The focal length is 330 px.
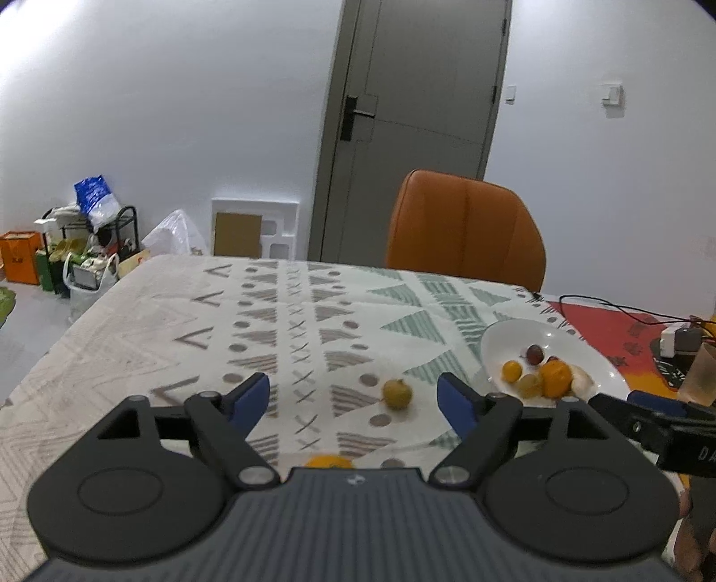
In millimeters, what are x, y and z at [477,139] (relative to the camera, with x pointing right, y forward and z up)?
(638, 1513, 837)

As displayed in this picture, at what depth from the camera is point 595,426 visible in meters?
0.072

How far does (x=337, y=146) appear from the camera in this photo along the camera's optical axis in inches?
57.98

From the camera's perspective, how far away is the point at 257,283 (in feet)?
1.417

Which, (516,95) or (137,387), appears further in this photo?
(516,95)

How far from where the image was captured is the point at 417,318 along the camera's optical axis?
16.14 inches

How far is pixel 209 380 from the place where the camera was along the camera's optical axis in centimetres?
26.0

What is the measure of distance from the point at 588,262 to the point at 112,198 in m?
2.142

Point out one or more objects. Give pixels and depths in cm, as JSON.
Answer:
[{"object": "tablecloth", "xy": [179, 323], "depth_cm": 32.7}]

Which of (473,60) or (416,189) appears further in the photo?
(473,60)

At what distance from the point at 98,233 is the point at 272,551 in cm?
193.9

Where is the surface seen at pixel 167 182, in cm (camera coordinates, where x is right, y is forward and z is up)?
(-95.4, 142.0, 59.3)

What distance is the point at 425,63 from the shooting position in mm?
1304

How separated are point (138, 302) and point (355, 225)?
1.405 metres

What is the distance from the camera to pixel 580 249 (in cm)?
95.7

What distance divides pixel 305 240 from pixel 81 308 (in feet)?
4.006

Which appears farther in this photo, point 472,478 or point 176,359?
point 176,359

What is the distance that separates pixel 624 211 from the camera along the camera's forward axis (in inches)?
29.20
